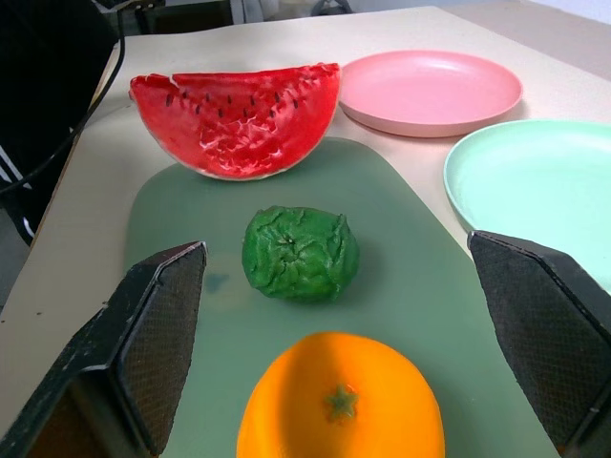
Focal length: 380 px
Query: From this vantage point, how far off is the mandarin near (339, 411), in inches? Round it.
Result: Estimated at 5 in.
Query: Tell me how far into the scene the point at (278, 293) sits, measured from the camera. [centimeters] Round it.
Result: Roughly 19 cm.
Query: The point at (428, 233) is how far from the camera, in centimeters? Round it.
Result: I'd estimate 25 cm.
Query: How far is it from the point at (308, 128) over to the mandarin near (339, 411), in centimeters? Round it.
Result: About 22 cm.
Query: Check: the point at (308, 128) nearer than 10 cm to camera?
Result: No
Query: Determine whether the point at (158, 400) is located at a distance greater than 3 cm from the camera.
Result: Yes
